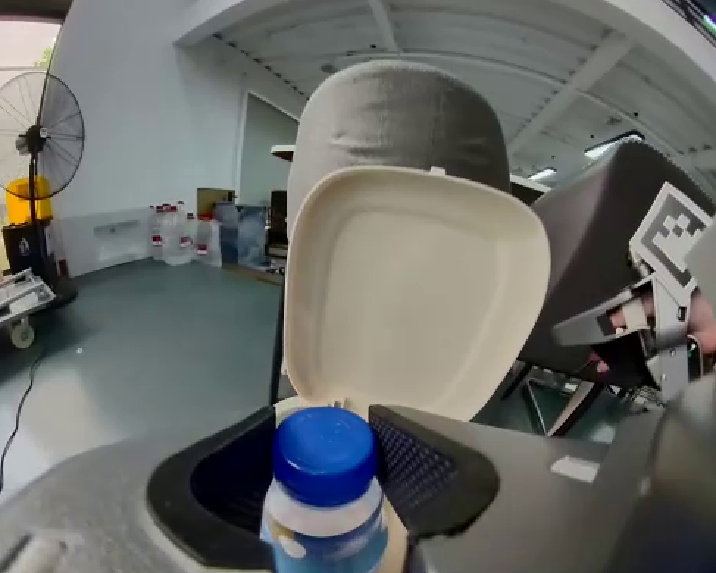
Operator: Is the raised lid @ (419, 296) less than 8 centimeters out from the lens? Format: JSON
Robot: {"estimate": false}
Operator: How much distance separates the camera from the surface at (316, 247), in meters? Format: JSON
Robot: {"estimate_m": 0.166}
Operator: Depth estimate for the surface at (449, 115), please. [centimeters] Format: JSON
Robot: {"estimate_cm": 20.5}
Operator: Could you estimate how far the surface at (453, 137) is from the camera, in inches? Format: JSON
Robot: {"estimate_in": 8.5}
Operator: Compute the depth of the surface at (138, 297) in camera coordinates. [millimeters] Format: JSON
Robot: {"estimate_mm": 986}
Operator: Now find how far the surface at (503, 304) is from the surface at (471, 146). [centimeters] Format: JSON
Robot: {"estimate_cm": 18.2}
